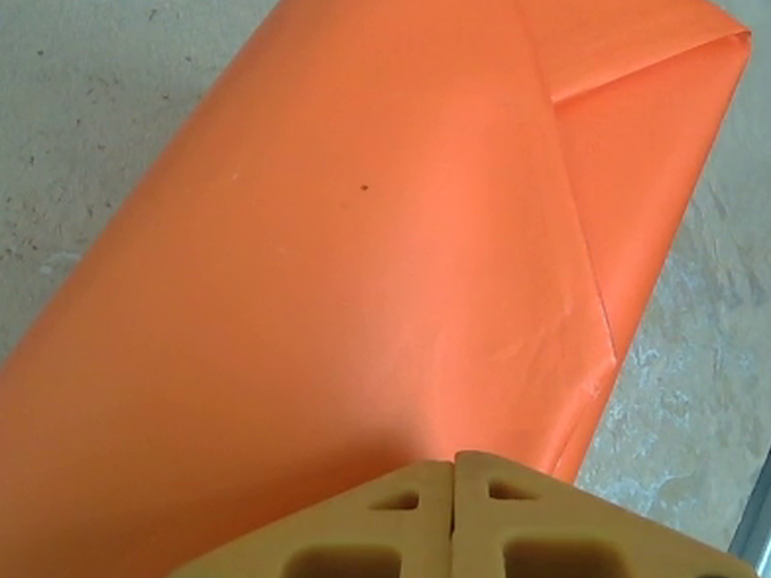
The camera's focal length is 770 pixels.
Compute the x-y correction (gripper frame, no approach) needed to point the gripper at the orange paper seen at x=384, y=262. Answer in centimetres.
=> Left 0.8 cm / up 2.4 cm
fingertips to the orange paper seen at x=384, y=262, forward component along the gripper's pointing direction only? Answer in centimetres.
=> Approx. 1.4 cm
